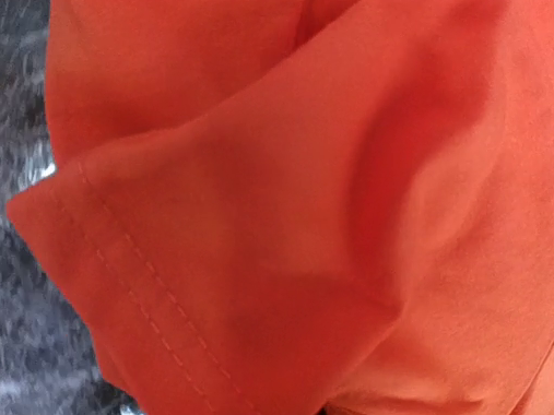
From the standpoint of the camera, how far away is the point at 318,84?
0.081m

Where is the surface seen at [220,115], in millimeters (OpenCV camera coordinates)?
(-12, -20, 79)

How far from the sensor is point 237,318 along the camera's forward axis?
0.260ft

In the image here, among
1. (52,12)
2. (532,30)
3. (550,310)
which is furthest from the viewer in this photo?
(550,310)

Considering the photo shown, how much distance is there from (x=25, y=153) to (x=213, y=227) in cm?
4.9

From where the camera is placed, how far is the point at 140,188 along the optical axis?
78mm

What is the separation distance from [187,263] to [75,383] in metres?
0.051

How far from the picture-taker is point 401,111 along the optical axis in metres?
0.085

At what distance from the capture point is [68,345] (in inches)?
3.28

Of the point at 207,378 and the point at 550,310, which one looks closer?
the point at 207,378

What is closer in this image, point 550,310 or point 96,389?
point 96,389

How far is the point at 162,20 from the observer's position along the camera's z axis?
2.97 inches

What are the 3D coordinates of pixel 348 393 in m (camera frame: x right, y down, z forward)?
(0.019, 0.051, 0.093)

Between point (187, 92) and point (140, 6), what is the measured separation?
24 millimetres

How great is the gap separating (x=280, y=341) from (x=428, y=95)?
6.9cm

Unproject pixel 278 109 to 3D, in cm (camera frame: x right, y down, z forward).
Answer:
(0.0, -2.1, 8.0)

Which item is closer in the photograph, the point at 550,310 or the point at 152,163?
the point at 152,163

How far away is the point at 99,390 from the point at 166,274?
4.4 centimetres

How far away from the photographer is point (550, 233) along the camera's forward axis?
106 millimetres

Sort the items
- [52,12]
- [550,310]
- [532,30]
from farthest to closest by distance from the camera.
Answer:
[550,310], [532,30], [52,12]

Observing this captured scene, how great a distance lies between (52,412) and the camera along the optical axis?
0.085 metres

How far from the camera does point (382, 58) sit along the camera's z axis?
8.4 cm

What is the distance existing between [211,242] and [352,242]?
0.032m
